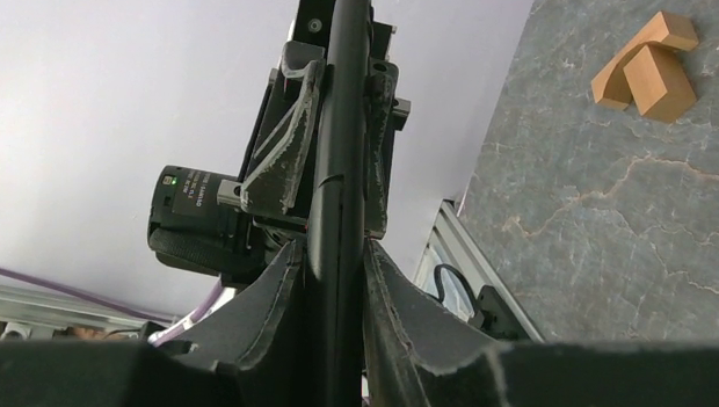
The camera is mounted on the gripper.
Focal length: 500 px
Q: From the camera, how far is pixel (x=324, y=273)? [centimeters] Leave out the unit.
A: 11.9
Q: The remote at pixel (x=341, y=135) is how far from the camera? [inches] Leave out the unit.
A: 5.6
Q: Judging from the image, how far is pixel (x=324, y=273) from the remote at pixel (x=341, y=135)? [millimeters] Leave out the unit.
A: 43
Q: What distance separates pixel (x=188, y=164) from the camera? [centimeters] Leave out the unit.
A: 68.3
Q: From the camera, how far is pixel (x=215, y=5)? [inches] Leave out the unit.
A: 23.9
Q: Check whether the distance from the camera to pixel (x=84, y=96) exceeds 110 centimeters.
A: no
